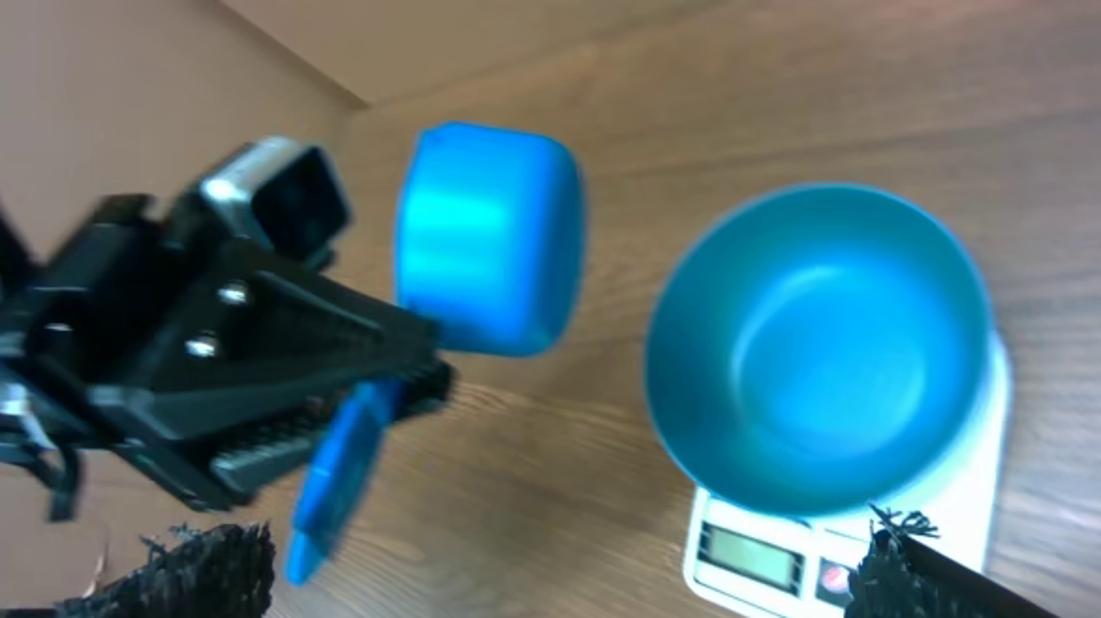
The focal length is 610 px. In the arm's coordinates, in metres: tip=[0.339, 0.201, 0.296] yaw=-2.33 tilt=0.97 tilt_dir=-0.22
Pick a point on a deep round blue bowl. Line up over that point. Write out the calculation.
Deep round blue bowl: at (820, 339)
Spot straight below the gripper: (913, 562)
Error right in the image ≈ -0.022 m
Error up in the image ≈ 0.121 m
Image right, in the arm's axes = (cos(yaw), sin(yaw)) = (cos(-2.33), sin(-2.33)) = (-0.688, -0.725)
Image up, in the arm's axes = (-sin(yaw), cos(yaw)) = (0.725, -0.688)
Move = error right · image right + error up · image up = -0.022 · (-0.688, -0.725) + 0.121 · (0.725, -0.688) = (0.103, -0.067) m
Goal = tip + move = (0.339, 0.201) + (0.103, -0.067) = (0.442, 0.134) m
Length of the move = √(0.103² + (-0.067)²) = 0.123 m
Lined up before moving (within 0.02 m)? 0.123 ≥ 0.02, so no
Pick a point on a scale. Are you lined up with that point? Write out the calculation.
Scale: at (769, 564)
Spot straight below the gripper: (913, 562)
Error right in the image ≈ -0.073 m
Error up in the image ≈ -0.002 m
Image right, in the arm's axes = (cos(yaw), sin(yaw)) = (cos(-2.33), sin(-2.33)) = (-0.688, -0.725)
Image up, in the arm's axes = (-sin(yaw), cos(yaw)) = (0.725, -0.688)
Move = error right · image right + error up · image up = -0.073 · (-0.688, -0.725) + (-0.002) · (0.725, -0.688) = (0.049, 0.054) m
Goal = tip + move = (0.339, 0.201) + (0.049, 0.054) = (0.388, 0.255) m
Length of the move = √(0.049² + 0.054²) = 0.073 m
Lined up (within 0.02 m)? 0.073 ≥ 0.02, so no
